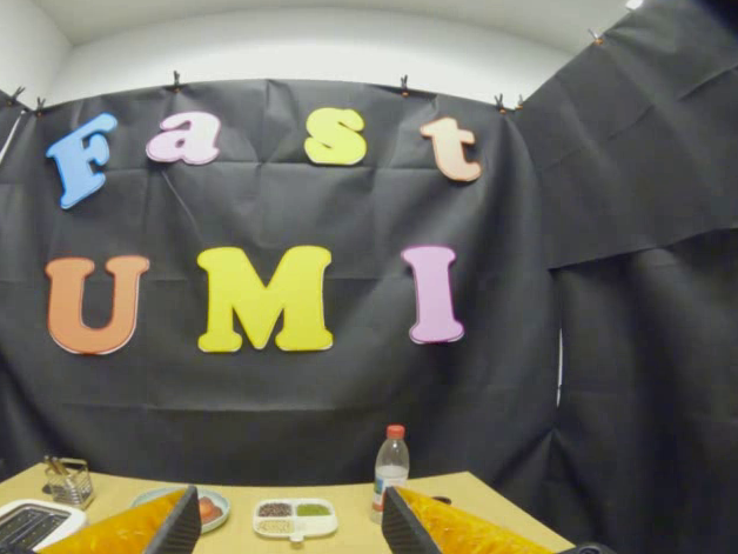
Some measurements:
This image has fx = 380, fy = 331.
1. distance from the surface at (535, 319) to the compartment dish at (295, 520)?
89.8 cm
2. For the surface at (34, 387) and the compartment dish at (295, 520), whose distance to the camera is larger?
The surface at (34, 387)
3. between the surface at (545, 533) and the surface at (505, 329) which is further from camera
The surface at (505, 329)
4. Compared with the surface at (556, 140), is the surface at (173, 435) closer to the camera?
Yep
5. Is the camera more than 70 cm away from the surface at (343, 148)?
Yep
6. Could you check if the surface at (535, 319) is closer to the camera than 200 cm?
Yep
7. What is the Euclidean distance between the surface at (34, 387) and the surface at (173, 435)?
44.5 cm
